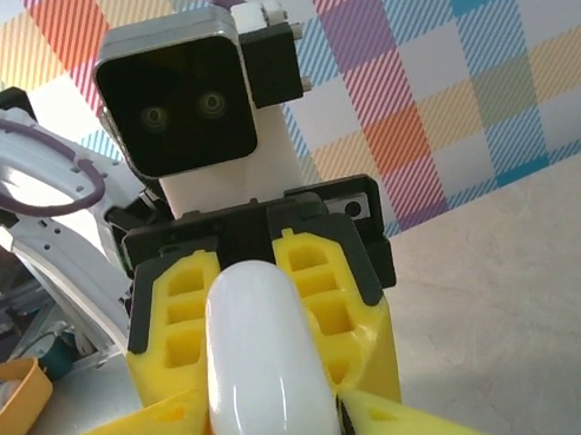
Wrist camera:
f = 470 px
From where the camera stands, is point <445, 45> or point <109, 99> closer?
Point <109, 99> is nearer.
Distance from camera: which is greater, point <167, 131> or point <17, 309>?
That would be point <17, 309>.
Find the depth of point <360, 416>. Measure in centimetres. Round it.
The depth is 8cm.
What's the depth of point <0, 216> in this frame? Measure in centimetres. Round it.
It's about 39cm away.
